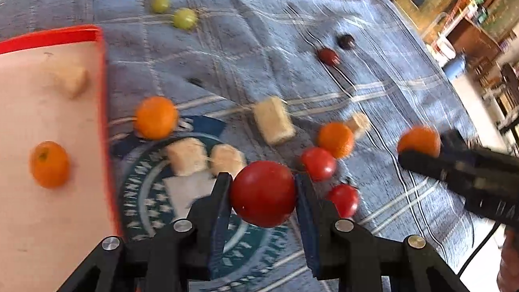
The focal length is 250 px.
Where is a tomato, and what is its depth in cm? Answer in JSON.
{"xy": [263, 193], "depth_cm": 10.6}
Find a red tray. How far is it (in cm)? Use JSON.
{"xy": [102, 77], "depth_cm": 17.7}
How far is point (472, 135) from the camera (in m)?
0.368
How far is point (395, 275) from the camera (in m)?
0.063
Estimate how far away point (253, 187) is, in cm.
10.7
